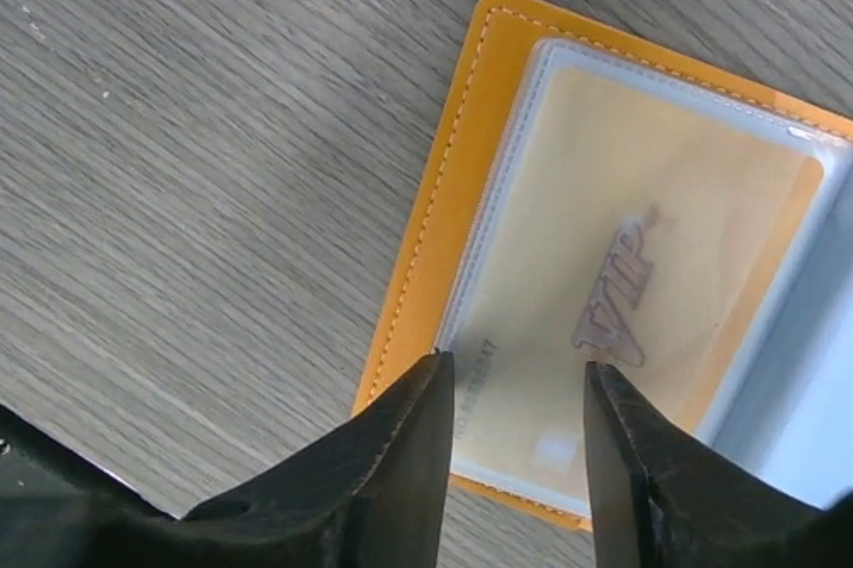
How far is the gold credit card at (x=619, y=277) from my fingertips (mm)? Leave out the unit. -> 30
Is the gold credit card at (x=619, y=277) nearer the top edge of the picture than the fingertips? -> yes
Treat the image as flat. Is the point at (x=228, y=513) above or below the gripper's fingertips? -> below
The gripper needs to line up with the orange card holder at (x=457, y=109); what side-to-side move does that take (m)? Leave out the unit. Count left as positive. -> +0.011
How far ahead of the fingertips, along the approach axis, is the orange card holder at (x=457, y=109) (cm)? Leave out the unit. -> 3.7
